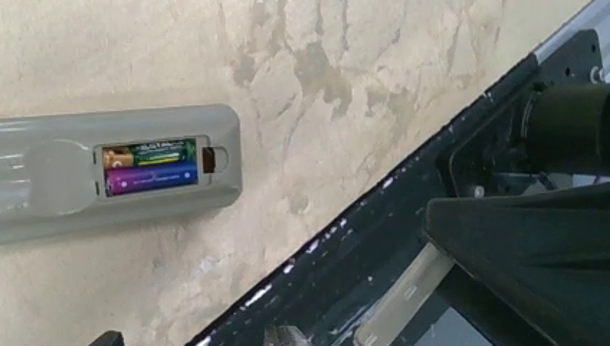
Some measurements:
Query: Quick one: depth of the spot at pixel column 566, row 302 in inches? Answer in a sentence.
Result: That's 7.2 inches.
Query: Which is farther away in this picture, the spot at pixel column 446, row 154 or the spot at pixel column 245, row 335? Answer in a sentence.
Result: The spot at pixel column 446, row 154 is further away.
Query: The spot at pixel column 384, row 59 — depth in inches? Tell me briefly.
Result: Roughly 15.2 inches from the viewpoint.
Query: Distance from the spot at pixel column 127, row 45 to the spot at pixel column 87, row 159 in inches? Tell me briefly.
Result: Roughly 2.4 inches.
